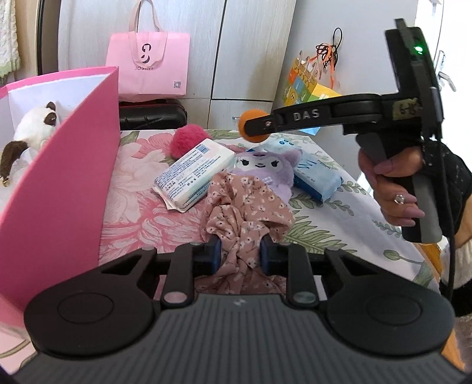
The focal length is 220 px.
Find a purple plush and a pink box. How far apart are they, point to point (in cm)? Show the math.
Purple plush: pixel (274, 168), depth ≈ 22.7 cm
Pink box: pixel (51, 218), depth ≈ 7.4 cm
Gap across the image ≈ 12.9 cm
Depth gap = 22.7 − 7.4 = 15.3 cm
Straight-line distance = √(gap across the image² + depth gap²) = √(12.9² + 15.3²) = 20.0 cm
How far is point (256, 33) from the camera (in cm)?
82.4
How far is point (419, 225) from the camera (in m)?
0.135
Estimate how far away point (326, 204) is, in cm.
25.5
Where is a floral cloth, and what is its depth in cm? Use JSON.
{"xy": [243, 211], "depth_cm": 14.5}
